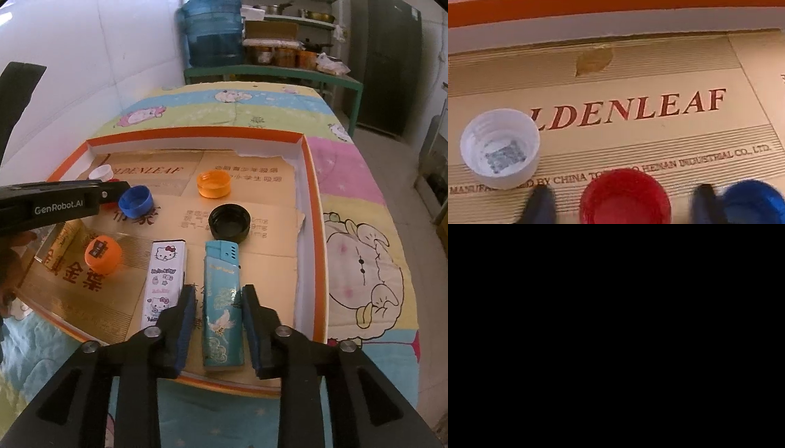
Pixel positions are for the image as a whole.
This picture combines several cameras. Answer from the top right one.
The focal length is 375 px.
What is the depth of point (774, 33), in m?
0.199
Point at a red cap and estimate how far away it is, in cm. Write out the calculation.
Position in the image: (624, 211)
Endpoints: (579, 214), (671, 214)
Size in the image = 671 - 579 = 92 px
Real size ≈ 3.0 cm
Depth = focal length · real size / size in the image = 375 · 3.0 / 92 = 12.2 cm
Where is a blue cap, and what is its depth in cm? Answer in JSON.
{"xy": [762, 210], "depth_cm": 12.3}
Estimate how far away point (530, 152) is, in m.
0.133
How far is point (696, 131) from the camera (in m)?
0.156
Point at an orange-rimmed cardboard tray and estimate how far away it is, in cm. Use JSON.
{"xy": [630, 0], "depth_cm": 16.9}
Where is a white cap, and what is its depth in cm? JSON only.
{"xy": [501, 149], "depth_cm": 13.2}
